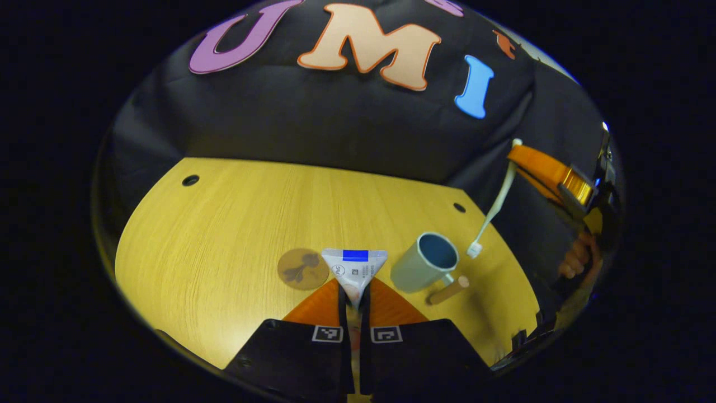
Q1. What's the camera depth reading for the white toothpaste tube at pixel 355,267 in centimetres?
A1. 11.7 cm

Q2. Determine whether the wooden table at pixel 224,224 is positioned farther from the camera than the wooden handle at pixel 448,291. Reply YES or NO.
A2. YES

Q3. How far from the camera would you say the point at 319,81 is in centimetres?
A3. 33.0 cm

